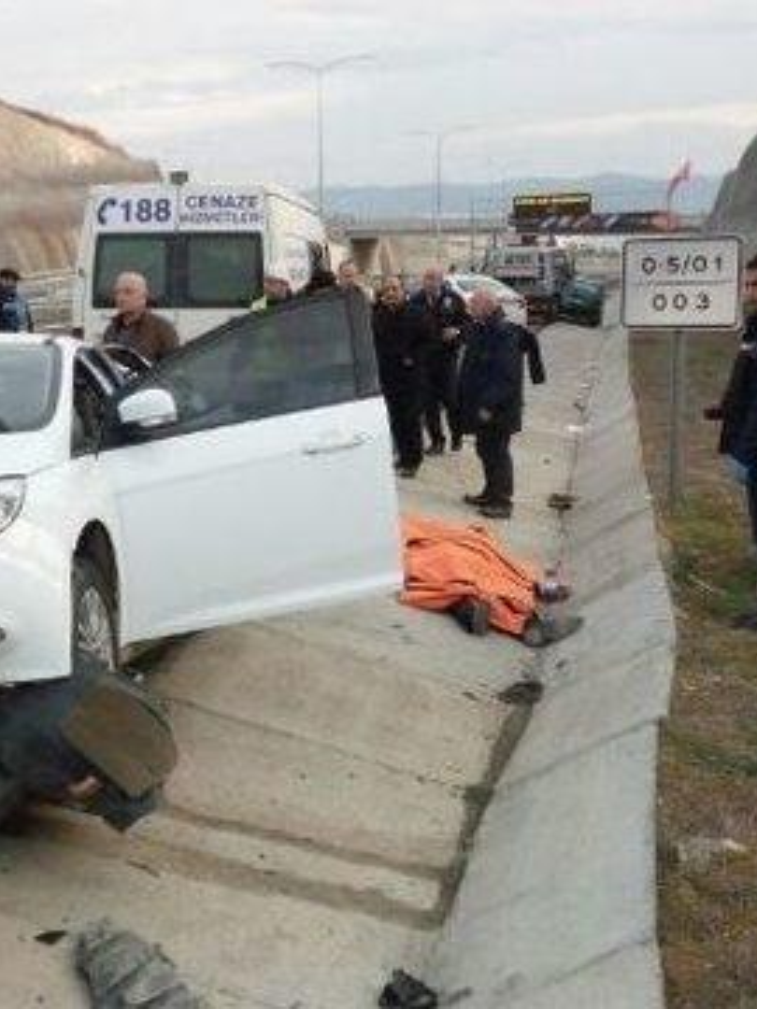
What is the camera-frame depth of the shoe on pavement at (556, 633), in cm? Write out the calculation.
Edge pixels: (523, 631), (580, 627)
Physical size across the view: about 31.4 cm
Apparent size = sqrt((580 - 523)^2 + (631 - 627)^2) = 57 px
Focal length: about 1710 px
Depth = focal length * physical size / apparent size = 1710 * 31.4 / 57 = 942.0 cm
